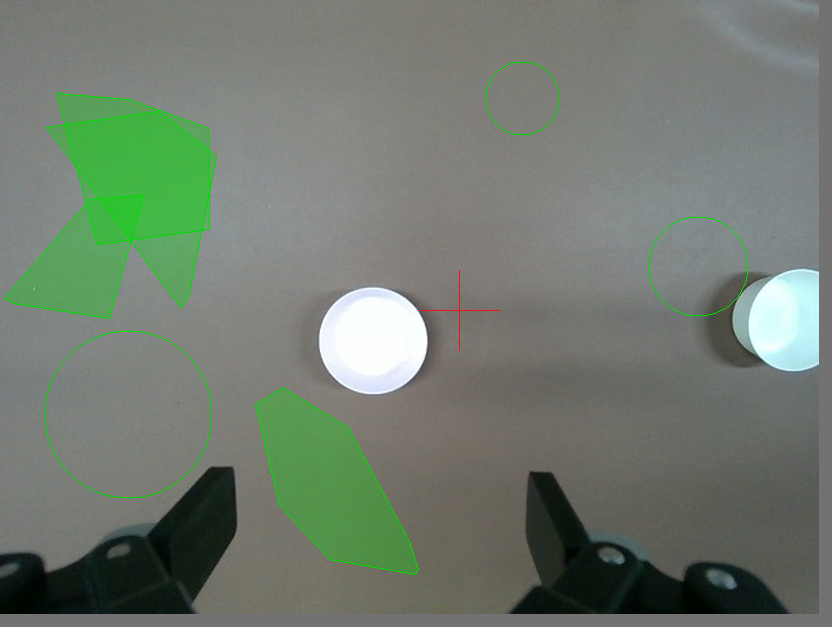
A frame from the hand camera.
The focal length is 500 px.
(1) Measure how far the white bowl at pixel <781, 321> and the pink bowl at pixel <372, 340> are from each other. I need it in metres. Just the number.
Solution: 0.483
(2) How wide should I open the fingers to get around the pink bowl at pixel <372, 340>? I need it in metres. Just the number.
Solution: 0.124
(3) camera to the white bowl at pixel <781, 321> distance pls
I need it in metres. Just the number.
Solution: 0.581
